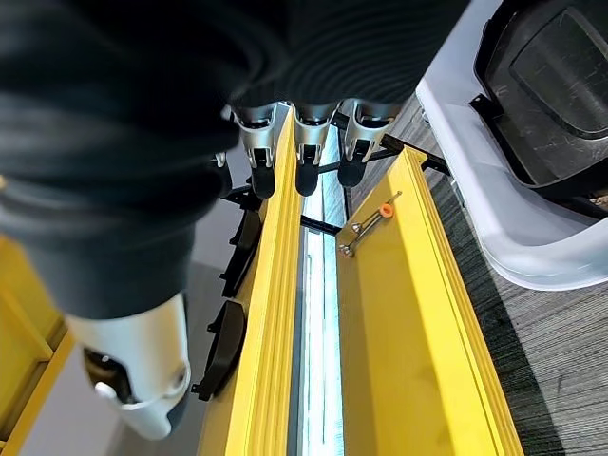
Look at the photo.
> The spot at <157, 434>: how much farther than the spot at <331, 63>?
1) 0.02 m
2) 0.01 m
1
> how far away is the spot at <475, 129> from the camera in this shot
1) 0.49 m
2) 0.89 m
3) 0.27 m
3
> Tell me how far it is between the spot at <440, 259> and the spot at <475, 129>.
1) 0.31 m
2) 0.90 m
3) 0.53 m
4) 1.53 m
1
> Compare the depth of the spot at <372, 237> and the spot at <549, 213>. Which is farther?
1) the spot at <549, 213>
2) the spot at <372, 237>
2
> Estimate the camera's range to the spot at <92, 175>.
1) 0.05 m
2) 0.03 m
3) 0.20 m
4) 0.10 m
1
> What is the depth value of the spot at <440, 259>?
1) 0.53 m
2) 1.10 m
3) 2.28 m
1
